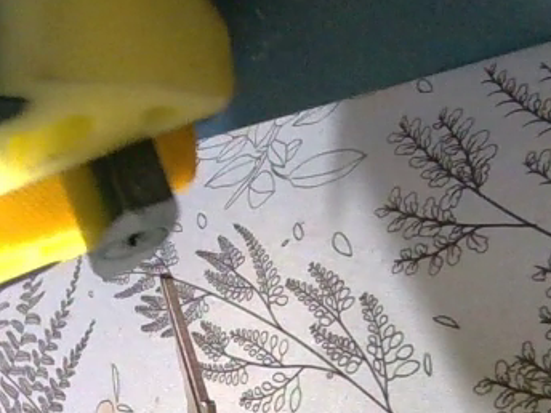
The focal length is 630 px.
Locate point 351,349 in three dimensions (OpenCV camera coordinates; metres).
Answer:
(0.014, 0.028, 0.121)

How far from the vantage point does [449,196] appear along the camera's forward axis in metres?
0.12

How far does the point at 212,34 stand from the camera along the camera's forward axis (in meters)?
0.09

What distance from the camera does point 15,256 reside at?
10.0 centimetres

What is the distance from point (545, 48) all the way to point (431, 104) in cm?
2.2

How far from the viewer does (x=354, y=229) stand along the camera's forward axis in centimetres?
13.2

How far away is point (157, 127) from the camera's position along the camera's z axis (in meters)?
0.08

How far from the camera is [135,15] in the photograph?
0.241ft

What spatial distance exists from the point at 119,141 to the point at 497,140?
2.81 inches

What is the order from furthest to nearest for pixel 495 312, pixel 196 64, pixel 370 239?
1. pixel 370 239
2. pixel 495 312
3. pixel 196 64

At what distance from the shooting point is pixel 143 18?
0.07 meters

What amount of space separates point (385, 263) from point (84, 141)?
0.224ft

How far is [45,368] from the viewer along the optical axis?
0.19 meters

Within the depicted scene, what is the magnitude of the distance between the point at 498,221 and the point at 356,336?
33 mm

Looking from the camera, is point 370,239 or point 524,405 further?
point 370,239

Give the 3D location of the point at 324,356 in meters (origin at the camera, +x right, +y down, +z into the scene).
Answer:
(0.010, 0.030, 0.124)

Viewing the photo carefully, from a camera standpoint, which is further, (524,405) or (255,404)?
(255,404)

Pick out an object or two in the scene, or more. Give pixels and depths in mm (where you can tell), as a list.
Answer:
- key (186, 343)
- padlock (132, 207): 82 mm
